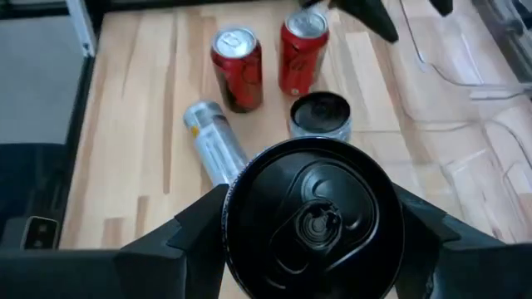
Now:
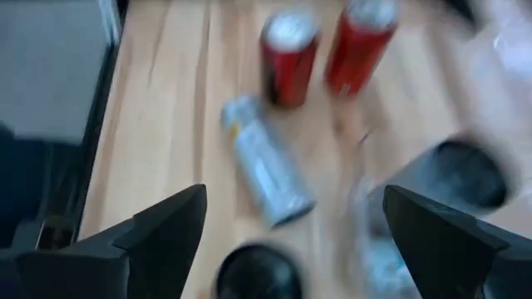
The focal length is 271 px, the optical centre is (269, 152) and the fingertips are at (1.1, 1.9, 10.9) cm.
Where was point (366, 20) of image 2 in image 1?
[302, 30]
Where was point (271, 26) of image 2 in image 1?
[218, 41]
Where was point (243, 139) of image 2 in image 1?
[203, 139]
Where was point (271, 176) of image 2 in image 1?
[226, 170]
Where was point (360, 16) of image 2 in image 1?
[296, 27]
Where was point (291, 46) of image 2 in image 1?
[236, 57]
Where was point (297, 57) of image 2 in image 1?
[242, 67]
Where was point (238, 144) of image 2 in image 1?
[199, 143]
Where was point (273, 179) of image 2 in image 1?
[228, 173]
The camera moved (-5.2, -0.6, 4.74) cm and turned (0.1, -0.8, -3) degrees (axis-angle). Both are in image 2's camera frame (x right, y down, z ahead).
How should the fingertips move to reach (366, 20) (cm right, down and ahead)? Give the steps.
Same point in image 1: (302, 30)
Lens distortion: small
Without the rotation = (302, 30) rotated by (-0.1, 0.8, 3) degrees = (312, 32)
Shift in x = 312 - 366 = -54 px
Pixels from centre = 312 - 269 = 43 px
Depth = (focal length * move right - pixels from centre * move ahead) / shift = (271 * (-5.2) - 43 * 4.74) / (-54) = (-1409.2 - 203.82) / (-54) = -1613.02 / (-54) = 29.9 cm
Right of the camera ~ 10.8 cm
Down from the camera ~ -14.7 cm
From the fingertips = (right, down, depth) - fingertips = (10.8, -14.7, 29.9) - (1.1, 1.9, 10.9) = (9.7, -16.6, 19.0) cm
Would the fingertips close on that exact spot? no
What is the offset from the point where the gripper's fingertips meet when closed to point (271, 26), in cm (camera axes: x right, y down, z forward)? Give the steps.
Same point in image 1: (218, 41)
Lens distortion: small
Without the rotation = (218, 41) rotated by (-0.1, 0.8, 3) degrees = (228, 39)
Shift in x = 228 - 271 = -43 px
Pixels from centre = 228 - 269 = -41 px
Depth = (focal length * move right - pixels from centre * move ahead) / shift = (271 * (-5.2) - (-41) * 4.74) / (-43) = (-1409.2 - (-194.34)) / (-43) = -1214.86 / (-43) = 28.3 cm
Right of the camera = (x - centre x) * depth / focal length = (271 - 269) * 28.3 / 271 = 0.2 cm
Down from the camera = (y - centre y) * depth / focal length = (26 - 152) * 28.3 / 271 = -13.2 cm
From the fingertips = (right, down, depth) - fingertips = (0.2, -13.2, 28.3) - (1.1, 1.9, 10.9) = (-0.9, -15.1, 17.4) cm
Would the fingertips close on that exact spot? no
